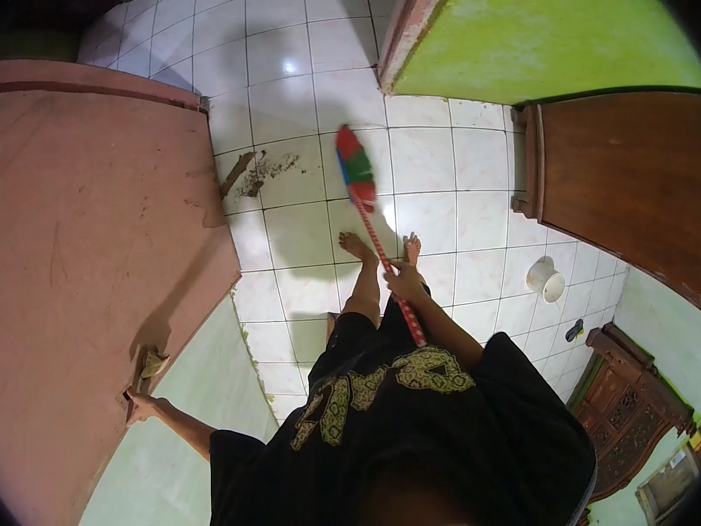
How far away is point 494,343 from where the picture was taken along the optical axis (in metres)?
0.348

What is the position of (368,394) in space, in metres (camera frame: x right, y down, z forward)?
(0.022, 0.155, 0.291)

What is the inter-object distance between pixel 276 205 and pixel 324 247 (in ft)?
0.968

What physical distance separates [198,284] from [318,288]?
1.980 ft

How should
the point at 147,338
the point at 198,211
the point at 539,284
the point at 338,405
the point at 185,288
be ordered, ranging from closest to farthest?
the point at 338,405
the point at 147,338
the point at 185,288
the point at 198,211
the point at 539,284

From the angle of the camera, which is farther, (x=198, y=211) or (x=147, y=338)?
(x=198, y=211)

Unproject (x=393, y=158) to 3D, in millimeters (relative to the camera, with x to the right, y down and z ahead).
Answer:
(187, -450, 1090)

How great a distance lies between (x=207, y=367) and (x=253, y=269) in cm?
52.7

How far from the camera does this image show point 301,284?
1296 mm

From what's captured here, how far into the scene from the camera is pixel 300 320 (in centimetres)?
138.8

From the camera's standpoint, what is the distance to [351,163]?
3.562 feet

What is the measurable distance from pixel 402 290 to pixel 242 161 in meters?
0.945

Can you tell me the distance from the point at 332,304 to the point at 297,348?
0.360 meters

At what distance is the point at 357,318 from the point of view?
76.9 centimetres

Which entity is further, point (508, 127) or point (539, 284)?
point (539, 284)

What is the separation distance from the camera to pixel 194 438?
1.177ft

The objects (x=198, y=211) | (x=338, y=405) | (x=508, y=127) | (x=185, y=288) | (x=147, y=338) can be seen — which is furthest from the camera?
(x=508, y=127)

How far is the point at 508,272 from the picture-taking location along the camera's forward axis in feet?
4.221

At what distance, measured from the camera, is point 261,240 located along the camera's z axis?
1231 millimetres

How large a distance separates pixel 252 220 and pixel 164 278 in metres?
0.601

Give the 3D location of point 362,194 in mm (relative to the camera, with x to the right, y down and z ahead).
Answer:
(52, -292, 1126)

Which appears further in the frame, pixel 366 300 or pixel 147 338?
pixel 366 300

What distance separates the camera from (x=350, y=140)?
105.3cm
